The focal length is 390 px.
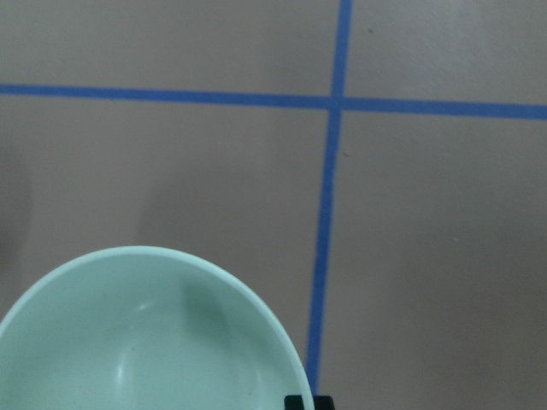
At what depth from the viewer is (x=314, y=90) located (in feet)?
1.007

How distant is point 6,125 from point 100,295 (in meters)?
0.283

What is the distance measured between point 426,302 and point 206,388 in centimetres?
16.2

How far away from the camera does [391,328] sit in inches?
10.83

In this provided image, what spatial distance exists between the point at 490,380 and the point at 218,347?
0.188m

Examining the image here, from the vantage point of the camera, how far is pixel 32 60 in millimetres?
370

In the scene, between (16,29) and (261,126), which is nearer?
(261,126)

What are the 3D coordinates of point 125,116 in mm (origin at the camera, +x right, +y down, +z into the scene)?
(-128, -75, 340)

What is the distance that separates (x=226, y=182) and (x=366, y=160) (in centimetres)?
11.0

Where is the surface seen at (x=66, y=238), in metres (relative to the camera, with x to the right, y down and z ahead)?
(-0.179, 0.030, 0.340)

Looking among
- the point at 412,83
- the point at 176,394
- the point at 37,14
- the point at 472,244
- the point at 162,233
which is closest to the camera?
the point at 176,394

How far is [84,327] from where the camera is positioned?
18.0cm

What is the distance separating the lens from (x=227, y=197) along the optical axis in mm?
313

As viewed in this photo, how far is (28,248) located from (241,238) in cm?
19.6

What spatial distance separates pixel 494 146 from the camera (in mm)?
273

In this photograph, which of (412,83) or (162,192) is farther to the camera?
(162,192)

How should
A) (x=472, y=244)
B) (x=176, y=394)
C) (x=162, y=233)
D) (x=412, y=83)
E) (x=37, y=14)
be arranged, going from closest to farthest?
(x=176, y=394), (x=472, y=244), (x=412, y=83), (x=162, y=233), (x=37, y=14)

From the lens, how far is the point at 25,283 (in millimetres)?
345

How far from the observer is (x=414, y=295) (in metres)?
0.274

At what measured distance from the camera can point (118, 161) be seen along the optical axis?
0.337 meters

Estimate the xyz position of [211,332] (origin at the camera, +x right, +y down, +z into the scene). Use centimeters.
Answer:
(-3.0, 6.1, 18.8)

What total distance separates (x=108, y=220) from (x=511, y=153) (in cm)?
31.3

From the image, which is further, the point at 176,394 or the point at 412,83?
the point at 412,83
